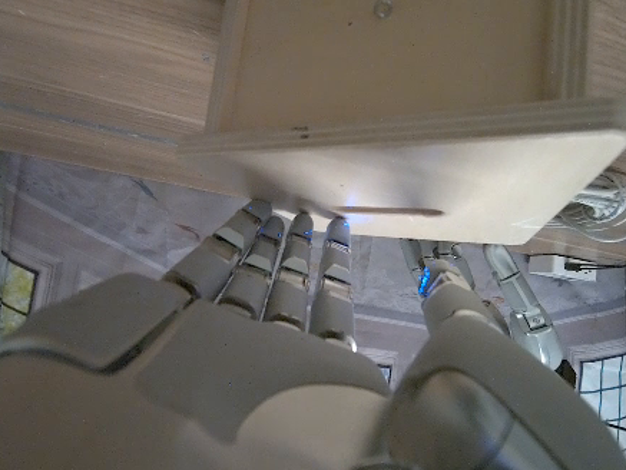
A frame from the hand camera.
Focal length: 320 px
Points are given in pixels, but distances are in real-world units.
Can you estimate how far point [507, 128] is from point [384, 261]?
approximately 78.2cm
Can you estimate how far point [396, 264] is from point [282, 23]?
approximately 77.3cm
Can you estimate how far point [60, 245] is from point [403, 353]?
approximately 83.6cm
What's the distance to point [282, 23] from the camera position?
approximately 11.5cm
